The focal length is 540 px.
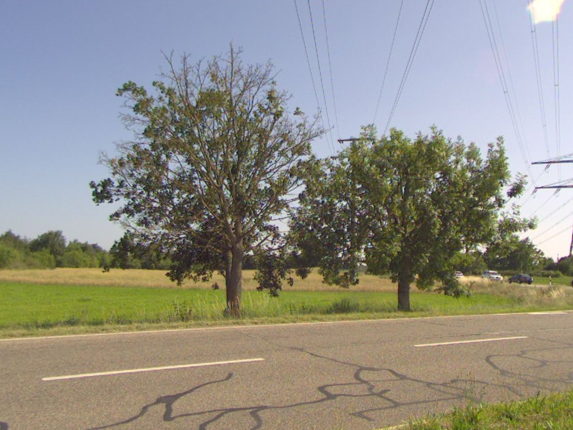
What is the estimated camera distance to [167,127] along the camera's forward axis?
12.8 m

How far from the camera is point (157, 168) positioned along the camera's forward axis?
49.9 ft

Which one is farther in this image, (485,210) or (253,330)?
(485,210)

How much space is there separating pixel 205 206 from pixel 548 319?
883cm

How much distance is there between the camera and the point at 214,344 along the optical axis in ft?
27.6

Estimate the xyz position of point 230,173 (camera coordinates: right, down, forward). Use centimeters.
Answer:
(-147, -104, 1423)

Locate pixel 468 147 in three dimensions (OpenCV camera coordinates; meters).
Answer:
(5.68, -2.02, 17.35)

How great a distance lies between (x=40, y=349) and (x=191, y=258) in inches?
334

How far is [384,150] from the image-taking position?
1615 cm

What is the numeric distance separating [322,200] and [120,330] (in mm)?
10693

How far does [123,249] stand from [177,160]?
9.14 ft

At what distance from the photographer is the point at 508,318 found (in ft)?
43.6

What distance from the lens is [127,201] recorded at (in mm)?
15682

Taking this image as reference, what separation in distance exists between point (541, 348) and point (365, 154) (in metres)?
8.83

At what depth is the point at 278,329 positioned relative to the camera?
10186 mm

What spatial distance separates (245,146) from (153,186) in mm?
3109

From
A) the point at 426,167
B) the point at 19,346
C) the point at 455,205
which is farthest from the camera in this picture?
the point at 426,167

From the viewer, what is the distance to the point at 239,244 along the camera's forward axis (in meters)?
17.1

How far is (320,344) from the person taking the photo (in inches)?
348

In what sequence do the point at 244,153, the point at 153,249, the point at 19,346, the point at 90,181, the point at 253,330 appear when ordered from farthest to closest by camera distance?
the point at 90,181 > the point at 244,153 > the point at 153,249 > the point at 253,330 > the point at 19,346

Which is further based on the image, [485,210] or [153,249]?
[485,210]

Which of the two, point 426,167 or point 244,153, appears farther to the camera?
point 426,167

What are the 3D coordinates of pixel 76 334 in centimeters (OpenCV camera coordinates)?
(-360, 197, 909)
